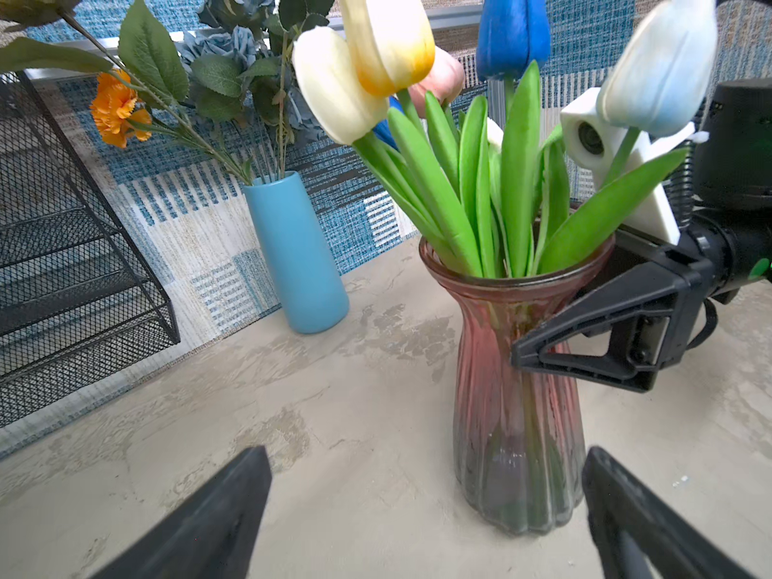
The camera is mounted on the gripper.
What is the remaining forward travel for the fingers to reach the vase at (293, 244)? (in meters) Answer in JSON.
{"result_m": 0.354}

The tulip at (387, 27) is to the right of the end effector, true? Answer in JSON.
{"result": false}

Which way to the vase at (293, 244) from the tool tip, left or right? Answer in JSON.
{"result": "left"}

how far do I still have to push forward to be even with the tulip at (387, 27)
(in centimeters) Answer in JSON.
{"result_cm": 7.5}

